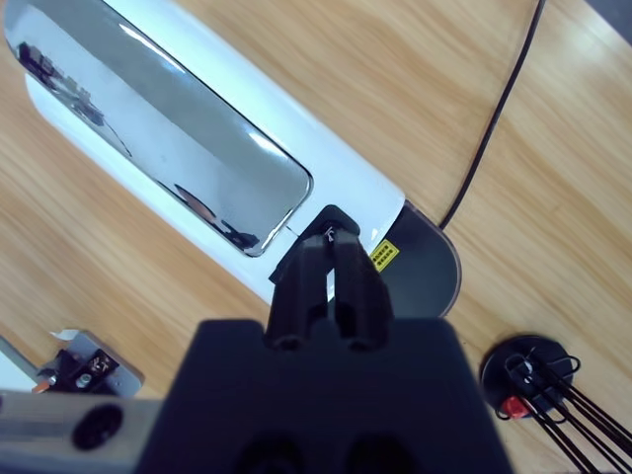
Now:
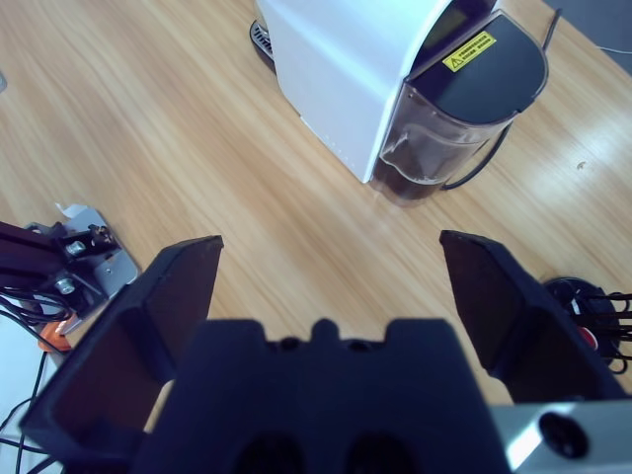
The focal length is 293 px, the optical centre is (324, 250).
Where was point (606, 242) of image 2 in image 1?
[572, 290]
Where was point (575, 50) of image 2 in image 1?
[568, 33]
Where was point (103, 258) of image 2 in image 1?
[108, 376]
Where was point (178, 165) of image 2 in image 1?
[137, 278]
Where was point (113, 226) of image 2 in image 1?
[104, 342]
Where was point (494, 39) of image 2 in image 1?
[396, 249]
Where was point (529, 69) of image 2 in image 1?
[435, 279]
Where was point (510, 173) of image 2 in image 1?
[470, 231]
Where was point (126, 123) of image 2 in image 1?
[75, 242]
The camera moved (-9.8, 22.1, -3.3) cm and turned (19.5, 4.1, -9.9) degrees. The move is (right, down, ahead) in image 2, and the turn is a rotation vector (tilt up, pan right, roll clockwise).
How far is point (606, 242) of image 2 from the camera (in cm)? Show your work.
Same point in image 1: (572, 290)
Lens distortion: small
Corrected for the turn = (572, 290) rotated by (-19.5, -4.1, 9.9) degrees = (549, 441)
Disparity in y = 441 − 242 = 199 px
Pixels from centre = 441 − 250 = 191 px
Depth = (focal length × move down − pixels from centre × move ahead) ÷ disparity = (293 × 22.1 − 191 × (-3.3)) ÷ 199 = (6475.3 − (-630.3)) ÷ 199 = 7105.6 ÷ 199 = 35.7 cm
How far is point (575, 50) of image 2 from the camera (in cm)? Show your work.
Same point in image 1: (568, 33)
Lens distortion: too large to triangulate
Depth by eye ≈ 41.4 cm
